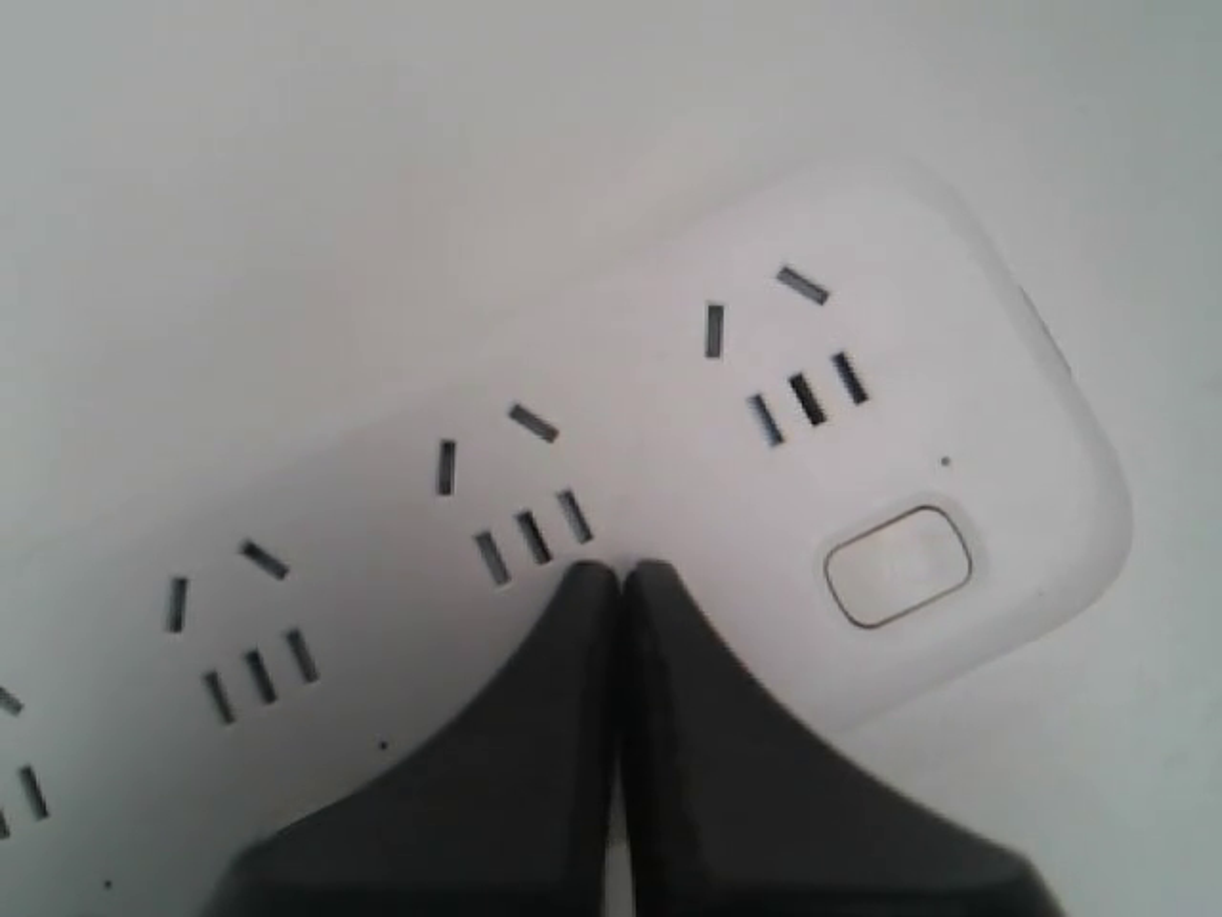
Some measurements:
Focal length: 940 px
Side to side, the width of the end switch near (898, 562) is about 0.5 in.
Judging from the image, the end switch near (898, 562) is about 0.8 in long.
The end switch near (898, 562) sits 5.0 in from the camera.
